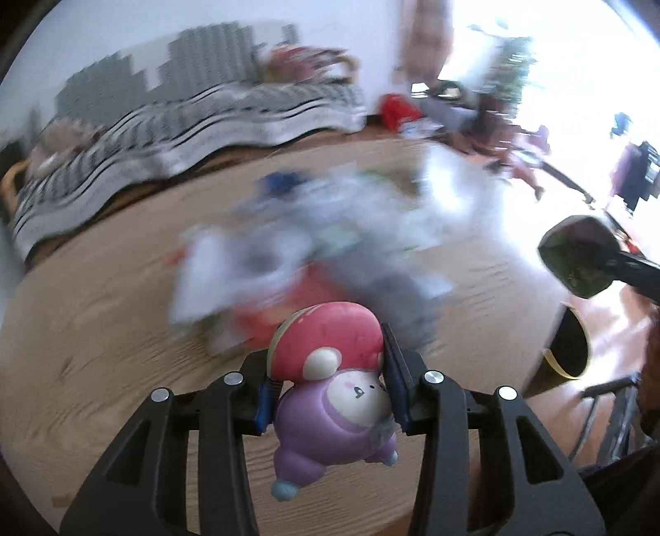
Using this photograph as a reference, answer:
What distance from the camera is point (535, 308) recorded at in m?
0.251

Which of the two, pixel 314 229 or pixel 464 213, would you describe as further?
pixel 464 213

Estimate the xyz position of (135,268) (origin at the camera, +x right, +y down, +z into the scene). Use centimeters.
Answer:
(-25.8, 0.1, 26.2)

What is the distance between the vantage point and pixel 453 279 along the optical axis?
0.912 feet

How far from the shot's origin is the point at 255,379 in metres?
0.081

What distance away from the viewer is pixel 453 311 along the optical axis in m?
0.247

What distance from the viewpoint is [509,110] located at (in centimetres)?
162.3

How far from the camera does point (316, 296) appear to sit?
223 mm

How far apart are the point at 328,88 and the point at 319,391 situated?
119.7 centimetres

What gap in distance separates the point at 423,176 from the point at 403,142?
0.653 ft

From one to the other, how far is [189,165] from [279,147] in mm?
371

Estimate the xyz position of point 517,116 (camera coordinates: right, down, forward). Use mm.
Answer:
(1900, -1544, 1703)

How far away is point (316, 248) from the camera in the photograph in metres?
0.237

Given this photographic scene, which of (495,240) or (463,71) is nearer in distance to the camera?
(495,240)

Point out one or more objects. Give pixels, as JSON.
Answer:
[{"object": "round wooden table", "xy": [103, 330]}]

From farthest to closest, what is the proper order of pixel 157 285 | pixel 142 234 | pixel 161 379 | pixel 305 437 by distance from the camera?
pixel 142 234
pixel 157 285
pixel 161 379
pixel 305 437

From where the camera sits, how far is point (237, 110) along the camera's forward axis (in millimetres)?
752

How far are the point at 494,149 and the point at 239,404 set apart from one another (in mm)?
2751
